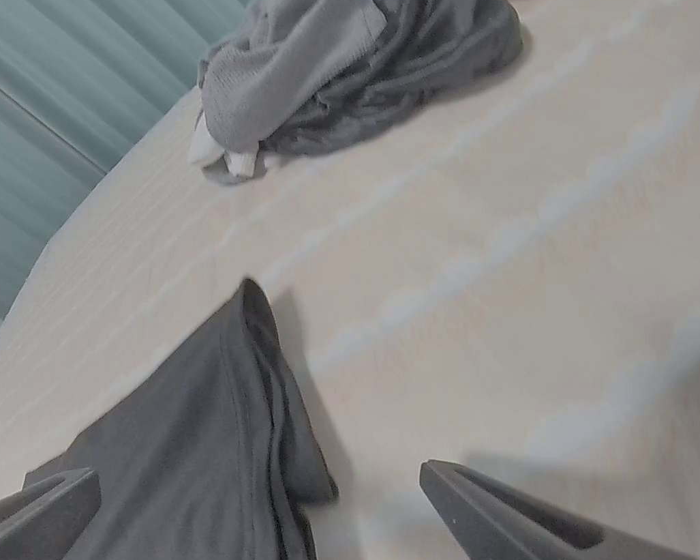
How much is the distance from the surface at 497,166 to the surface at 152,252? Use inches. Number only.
13.6
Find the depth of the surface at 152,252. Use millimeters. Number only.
356
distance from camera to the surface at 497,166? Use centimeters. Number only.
17.9
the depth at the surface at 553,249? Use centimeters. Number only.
14.1
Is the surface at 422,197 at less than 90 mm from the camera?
no
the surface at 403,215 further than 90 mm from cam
yes
